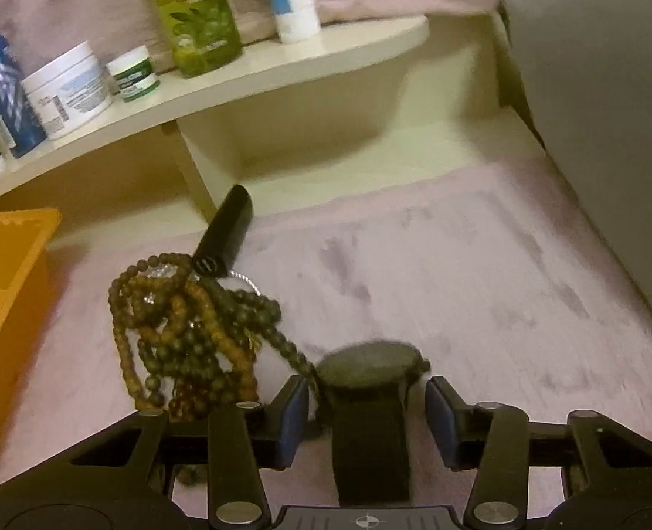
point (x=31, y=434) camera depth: 8.3 inches
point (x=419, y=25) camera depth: 9.4 inches
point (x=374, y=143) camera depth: 13.4 inches
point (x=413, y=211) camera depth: 10.1 inches
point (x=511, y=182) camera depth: 10.0 inches
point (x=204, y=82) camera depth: 9.8 inches
